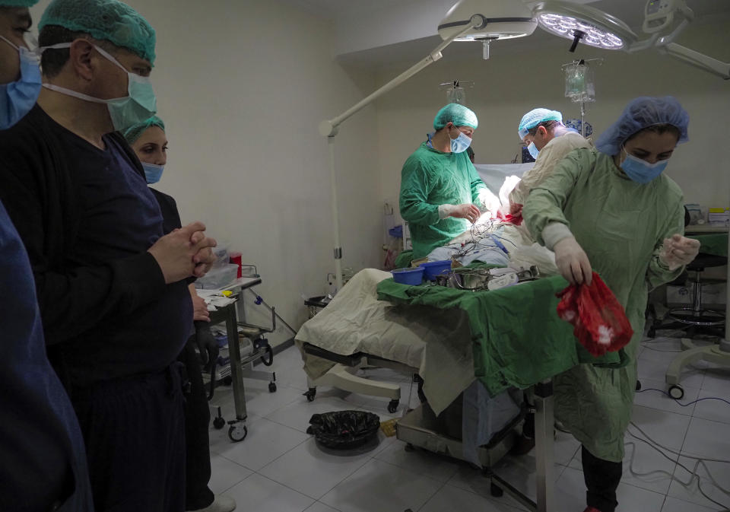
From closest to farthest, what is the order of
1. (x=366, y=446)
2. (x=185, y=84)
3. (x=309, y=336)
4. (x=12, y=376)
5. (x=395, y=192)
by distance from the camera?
(x=12, y=376)
(x=309, y=336)
(x=366, y=446)
(x=185, y=84)
(x=395, y=192)

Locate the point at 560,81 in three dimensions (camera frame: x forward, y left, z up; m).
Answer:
(4.36, -1.75, 1.57)

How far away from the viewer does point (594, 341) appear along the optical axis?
1330mm

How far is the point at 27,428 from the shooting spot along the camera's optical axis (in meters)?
0.66

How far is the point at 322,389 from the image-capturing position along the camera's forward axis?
3225mm

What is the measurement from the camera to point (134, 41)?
1.03 meters

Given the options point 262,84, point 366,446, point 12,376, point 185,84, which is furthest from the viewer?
point 262,84

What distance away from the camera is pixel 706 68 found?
1.95 meters

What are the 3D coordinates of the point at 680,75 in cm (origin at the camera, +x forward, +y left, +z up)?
(398, -259, 148)

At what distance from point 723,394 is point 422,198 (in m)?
2.11

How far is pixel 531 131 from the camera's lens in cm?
280

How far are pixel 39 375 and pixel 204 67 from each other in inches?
117

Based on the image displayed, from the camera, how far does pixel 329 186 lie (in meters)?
4.53

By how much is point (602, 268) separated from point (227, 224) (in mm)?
2545

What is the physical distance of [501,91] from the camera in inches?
182

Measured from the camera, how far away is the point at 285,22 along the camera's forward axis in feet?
12.8

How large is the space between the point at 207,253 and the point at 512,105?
4223 mm

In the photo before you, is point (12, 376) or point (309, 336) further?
point (309, 336)

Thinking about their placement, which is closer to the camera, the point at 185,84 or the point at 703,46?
the point at 185,84

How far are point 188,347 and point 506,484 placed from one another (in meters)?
1.36

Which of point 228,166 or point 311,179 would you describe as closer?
point 228,166

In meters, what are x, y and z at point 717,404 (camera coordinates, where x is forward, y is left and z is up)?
(2.74, -1.99, -0.84)

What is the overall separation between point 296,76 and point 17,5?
352 cm
